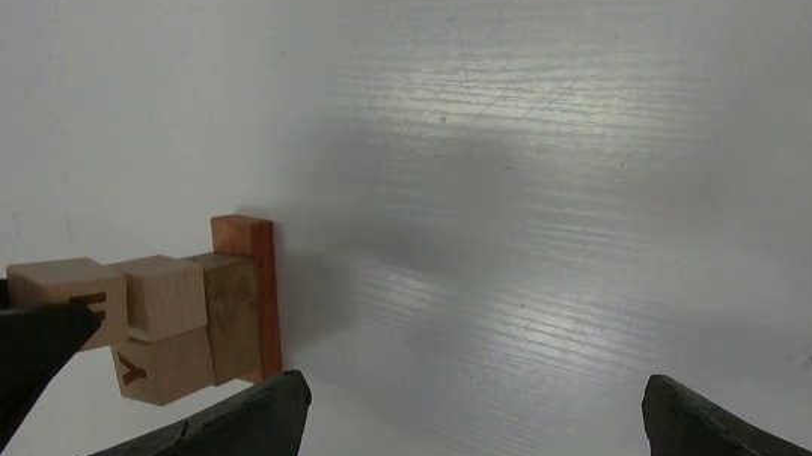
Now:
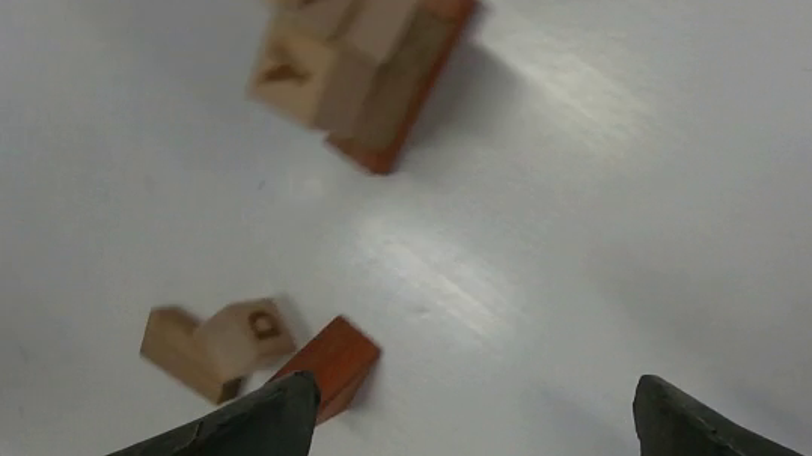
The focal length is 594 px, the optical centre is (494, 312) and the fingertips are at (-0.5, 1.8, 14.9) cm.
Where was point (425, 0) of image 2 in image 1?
[218, 249]
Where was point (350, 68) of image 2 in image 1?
[172, 347]
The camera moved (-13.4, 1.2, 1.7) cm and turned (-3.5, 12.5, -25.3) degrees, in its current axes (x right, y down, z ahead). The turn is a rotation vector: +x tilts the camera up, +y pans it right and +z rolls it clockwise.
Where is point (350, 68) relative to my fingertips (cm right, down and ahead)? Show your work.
Match in image 1: (172, 347)
Lens distortion: small
With the camera's turn undone = (172, 347) rotated by (3.5, -12.5, 25.3) degrees = (8, 118)
Disparity in x = 8 − 350 = -342 px
Pixels from centre = 8 − 494 = -486 px
Depth = (focal length × move right − pixels from centre × move ahead) / disparity = (594 × (-13.4) − (-486) × 1.7) / (-342) = (-7959.6 − (-826.2)) / (-342) = -7133.4 / (-342) = 20.9 cm
Right of the camera = (x − centre x) × depth / focal length = (350 − 494) × 20.9 / 594 = -5.1 cm
Down from the camera = (y − centre y) × depth / focal length = (68 − 312) × 20.9 / 594 = -8.6 cm
Offset = (right, down, depth) − fingertips = (-5.1, -8.6, 20.9) − (-0.5, 1.8, 14.9) = (-4.6, -10.4, 6.0) cm
Would closing now pinch that exact spot? no
